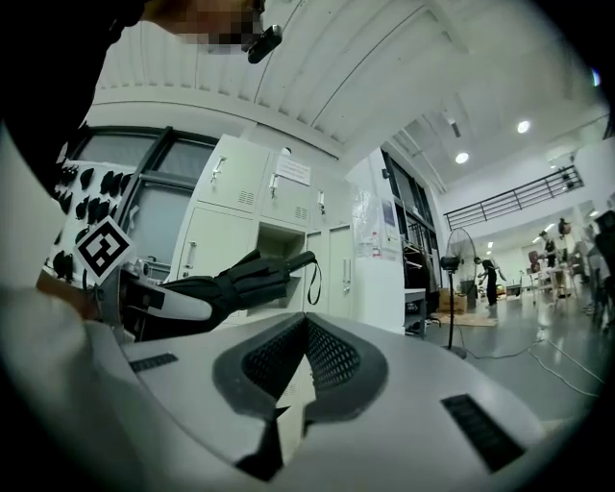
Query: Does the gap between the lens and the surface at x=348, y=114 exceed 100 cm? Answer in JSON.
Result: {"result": true}
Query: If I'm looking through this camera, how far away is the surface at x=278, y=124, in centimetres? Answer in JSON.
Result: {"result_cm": 133.4}
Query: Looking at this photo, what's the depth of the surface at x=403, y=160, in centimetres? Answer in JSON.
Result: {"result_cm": 363.0}
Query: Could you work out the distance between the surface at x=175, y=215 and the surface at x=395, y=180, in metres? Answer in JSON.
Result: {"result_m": 4.199}
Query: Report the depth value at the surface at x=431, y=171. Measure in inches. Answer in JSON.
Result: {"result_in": 151.8}
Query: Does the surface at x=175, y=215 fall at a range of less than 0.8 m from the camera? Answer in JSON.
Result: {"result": false}
